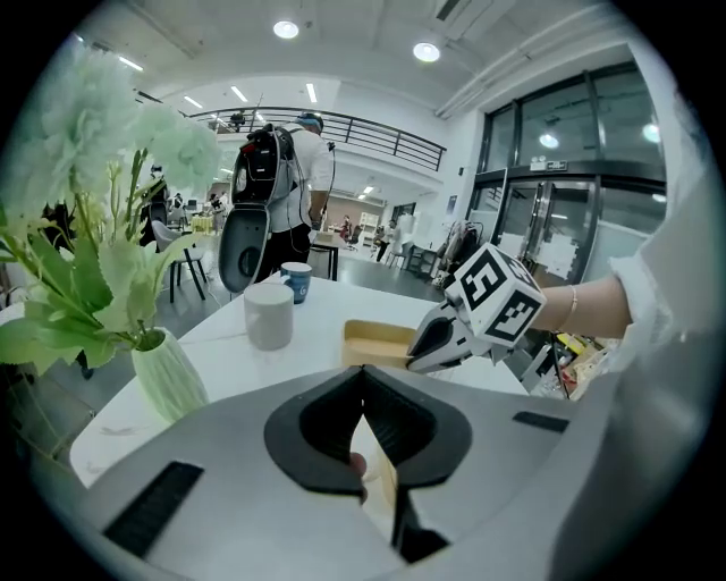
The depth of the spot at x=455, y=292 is 0.20 metres.
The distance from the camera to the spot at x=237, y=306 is 0.35 metres.
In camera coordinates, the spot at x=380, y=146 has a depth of 3.36 metres.
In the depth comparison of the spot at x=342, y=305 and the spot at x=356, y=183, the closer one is the spot at x=342, y=305.
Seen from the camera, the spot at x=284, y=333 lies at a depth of 0.27 metres.
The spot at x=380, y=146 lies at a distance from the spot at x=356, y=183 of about 1.17 metres.
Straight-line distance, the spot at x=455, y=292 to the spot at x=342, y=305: 0.33 metres.
